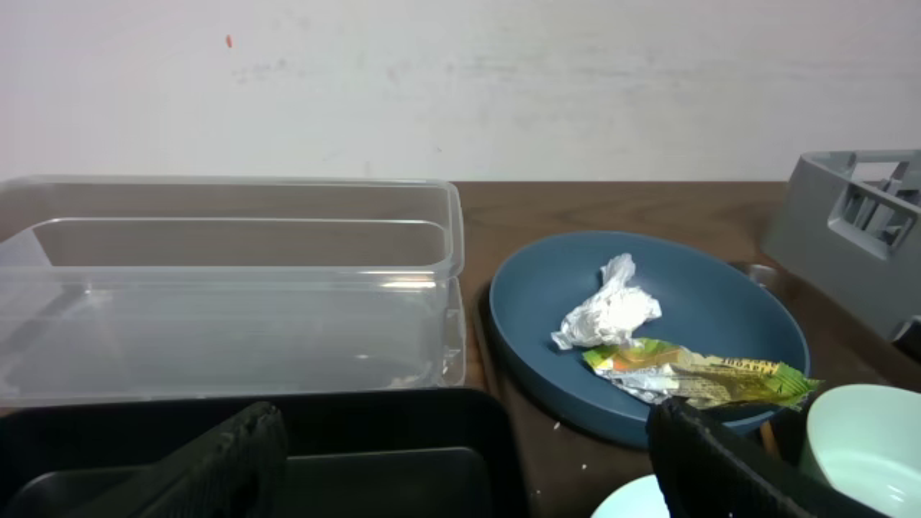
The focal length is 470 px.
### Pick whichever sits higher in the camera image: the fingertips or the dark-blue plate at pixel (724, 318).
the dark-blue plate at pixel (724, 318)

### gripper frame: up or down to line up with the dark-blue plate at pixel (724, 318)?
down

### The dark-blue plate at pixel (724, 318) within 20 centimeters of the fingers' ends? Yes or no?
no

